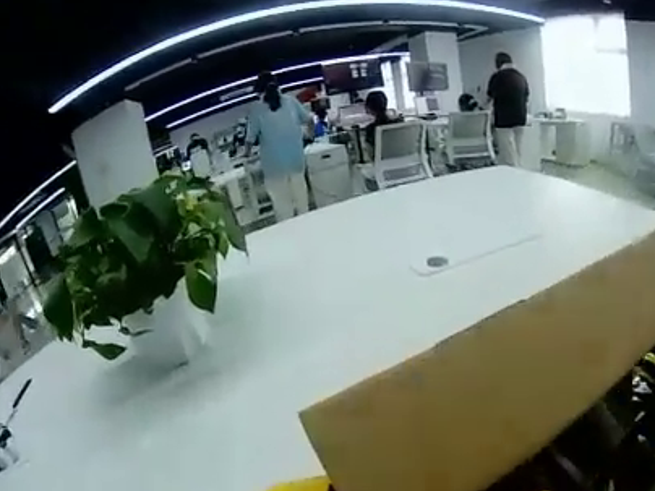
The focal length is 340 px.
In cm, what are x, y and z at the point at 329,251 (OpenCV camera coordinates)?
(0.5, 1.4, 75.8)

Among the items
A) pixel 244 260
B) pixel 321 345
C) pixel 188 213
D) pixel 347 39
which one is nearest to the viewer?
pixel 321 345

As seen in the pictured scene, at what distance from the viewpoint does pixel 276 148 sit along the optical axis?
270.6cm

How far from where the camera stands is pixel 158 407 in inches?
17.23

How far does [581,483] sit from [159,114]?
7060mm

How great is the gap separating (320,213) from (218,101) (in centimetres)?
598.1

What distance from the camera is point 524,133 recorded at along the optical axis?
3.172m

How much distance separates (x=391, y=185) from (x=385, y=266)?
6.765 feet

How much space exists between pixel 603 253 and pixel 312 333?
54.7 cm

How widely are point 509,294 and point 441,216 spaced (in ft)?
1.229

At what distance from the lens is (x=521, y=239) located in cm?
60.2

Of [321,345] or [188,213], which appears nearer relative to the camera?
[321,345]

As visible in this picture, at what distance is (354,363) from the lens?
1.345 feet

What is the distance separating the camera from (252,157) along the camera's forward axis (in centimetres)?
286.5

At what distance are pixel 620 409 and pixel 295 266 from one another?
0.643m

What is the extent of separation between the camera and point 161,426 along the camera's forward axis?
398 mm

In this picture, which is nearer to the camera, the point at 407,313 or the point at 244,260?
the point at 407,313

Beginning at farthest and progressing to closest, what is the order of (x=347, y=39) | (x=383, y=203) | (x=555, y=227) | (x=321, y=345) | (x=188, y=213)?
(x=347, y=39)
(x=383, y=203)
(x=555, y=227)
(x=188, y=213)
(x=321, y=345)

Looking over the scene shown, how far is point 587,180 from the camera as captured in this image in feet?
9.988

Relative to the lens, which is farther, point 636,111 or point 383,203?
point 636,111

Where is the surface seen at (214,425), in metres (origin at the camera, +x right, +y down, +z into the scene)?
(-0.155, 0.213, 0.375)

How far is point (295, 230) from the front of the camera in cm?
96.2

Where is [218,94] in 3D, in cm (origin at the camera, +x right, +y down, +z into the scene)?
(-220.3, -290.9, 586.9)
